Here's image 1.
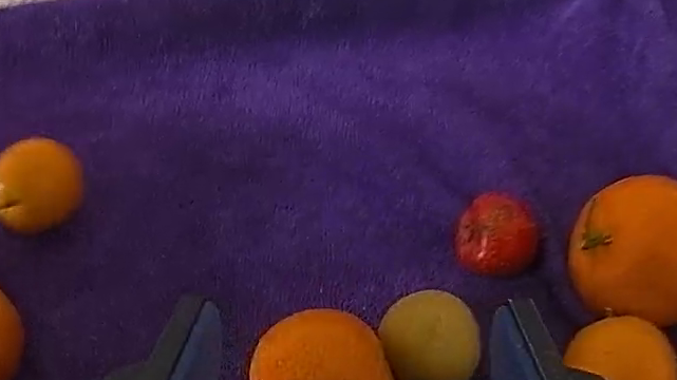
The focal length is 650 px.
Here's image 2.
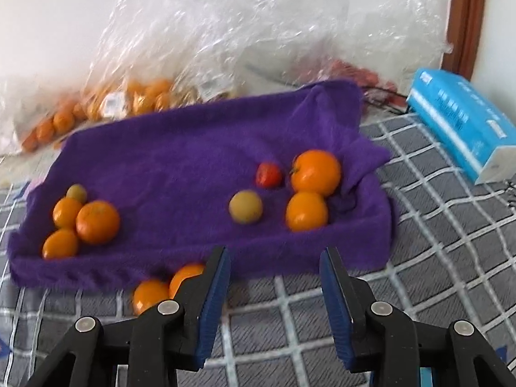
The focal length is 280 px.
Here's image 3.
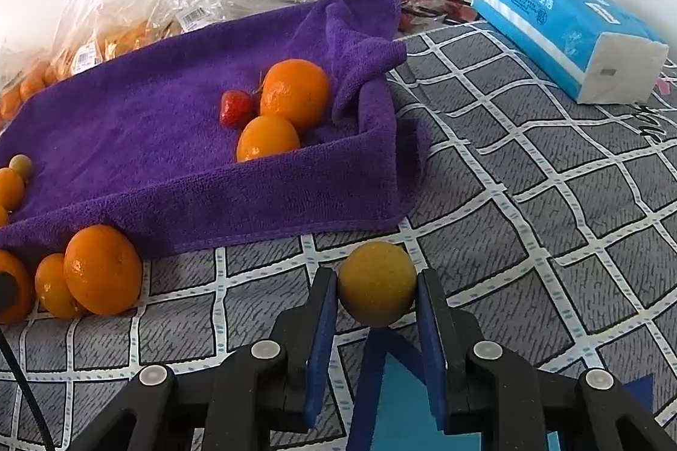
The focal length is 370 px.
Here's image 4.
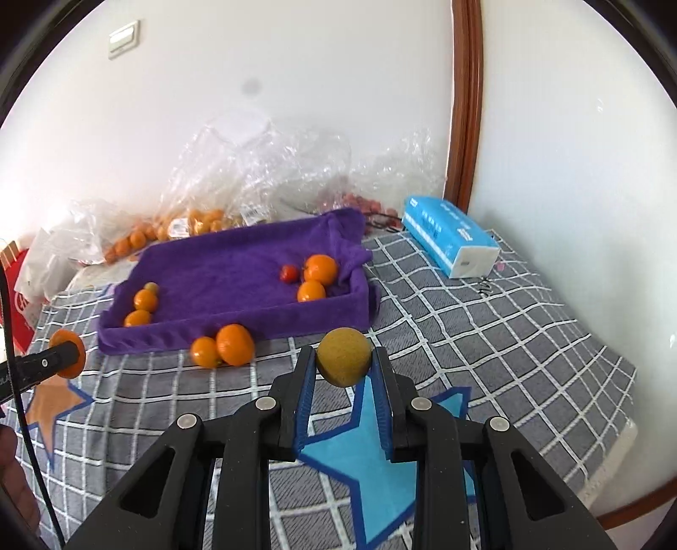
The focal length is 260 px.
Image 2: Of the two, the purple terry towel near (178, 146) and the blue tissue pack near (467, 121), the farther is the purple terry towel.
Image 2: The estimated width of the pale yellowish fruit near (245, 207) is 0.028 m.
